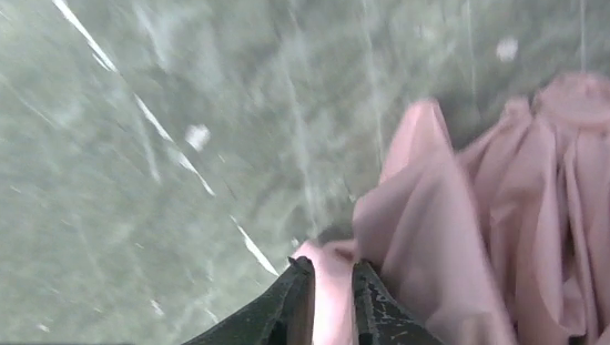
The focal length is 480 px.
> How far into the scene is the surface at <390, 34>, counting from the camera? Reply in plain English.
The surface at <390, 34> is at a depth of 16.3 centimetres.
> What distance separates the surface at <258, 314> from the surface at <171, 1>? Reply in plain English.
distance from the surface at <258, 314> to the surface at <171, 1> is roughly 11.0 centimetres
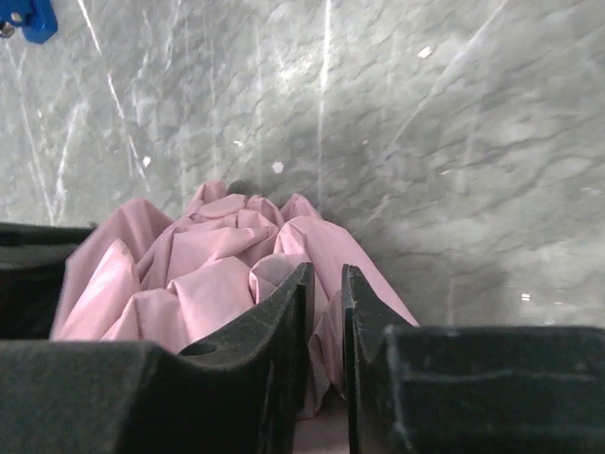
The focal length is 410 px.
> How far into the scene is the surface at <240, 138>, counting from the camera? Reply in plain English.
The surface at <240, 138> is at a depth of 24.0 centimetres.
> What distance separates the surface at <227, 45> from the surface at <200, 194>? Reply in plain English.
distance from the surface at <227, 45> to the surface at <200, 194> is roughly 8.2 centimetres
